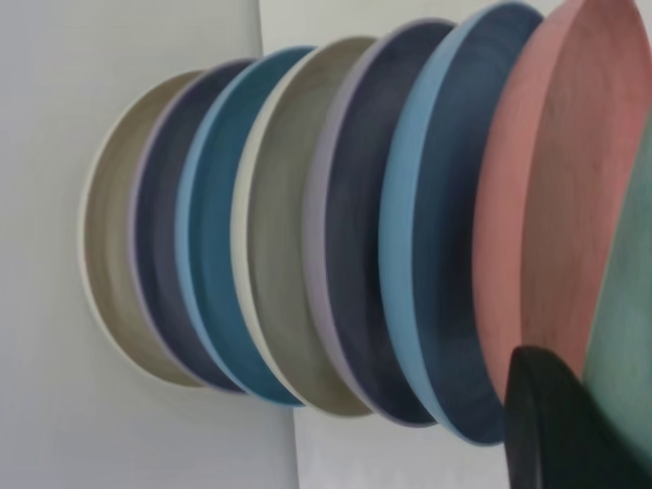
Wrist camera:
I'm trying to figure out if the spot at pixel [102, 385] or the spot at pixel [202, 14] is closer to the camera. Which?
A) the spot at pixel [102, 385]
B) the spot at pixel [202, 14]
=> A)
